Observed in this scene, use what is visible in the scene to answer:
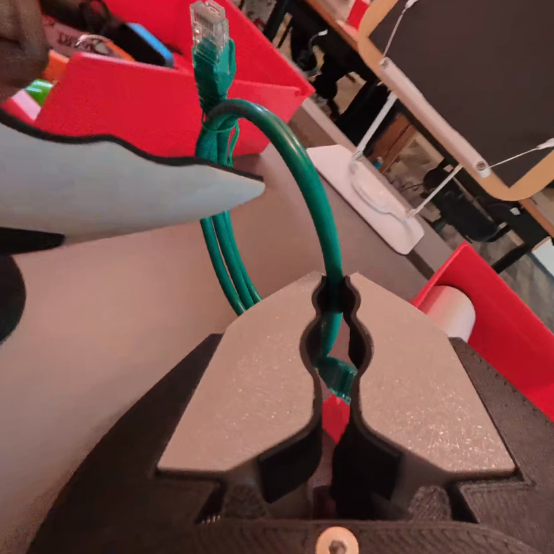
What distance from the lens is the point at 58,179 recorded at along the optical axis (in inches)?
3.66

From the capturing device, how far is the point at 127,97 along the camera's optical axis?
27.7 centimetres

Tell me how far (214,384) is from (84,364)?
6.88 inches

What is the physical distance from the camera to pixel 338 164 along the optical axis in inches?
24.16

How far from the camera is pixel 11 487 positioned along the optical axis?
0.588ft

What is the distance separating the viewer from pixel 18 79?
14.7 centimetres

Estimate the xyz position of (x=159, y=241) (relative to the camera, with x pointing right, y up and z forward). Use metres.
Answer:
(-0.089, 0.026, 0.315)

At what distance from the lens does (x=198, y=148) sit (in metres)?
0.18

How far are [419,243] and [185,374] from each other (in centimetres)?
59.2

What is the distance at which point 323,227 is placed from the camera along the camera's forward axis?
12.0 cm

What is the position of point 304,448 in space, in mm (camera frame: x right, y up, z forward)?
(6, -34, 68)

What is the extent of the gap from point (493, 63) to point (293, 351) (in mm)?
533

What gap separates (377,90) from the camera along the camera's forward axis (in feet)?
6.86

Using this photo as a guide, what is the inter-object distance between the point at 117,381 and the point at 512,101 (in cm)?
53.1

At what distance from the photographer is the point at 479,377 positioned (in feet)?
0.24

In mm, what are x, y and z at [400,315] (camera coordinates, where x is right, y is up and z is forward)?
(36, -11, 98)
